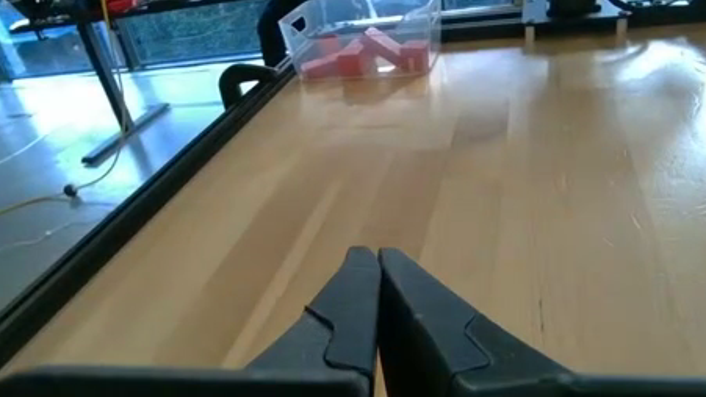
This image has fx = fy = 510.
Give me the depth of pixel (183, 5). Answer in a sentence.

In this image, the depth of pixel (183, 5) is roughly 82.2 inches.

What's the distance to pixel (246, 28) from the camera position? Answer in a sentence.

From the lens, pixel (246, 28) is about 145.9 inches away.

i need the depth for pixel (331, 19)
Answer in a sentence.

Along the camera's viewing axis, pixel (331, 19) is 29.8 inches out.

Give the depth of pixel (514, 27) relative to the camera. Answer in a sentence.

Relative to the camera, pixel (514, 27) sits at a depth of 26.6 inches.

Pixel (229, 17) is it farther from camera than pixel (559, 161)? Reply YES or NO.

YES

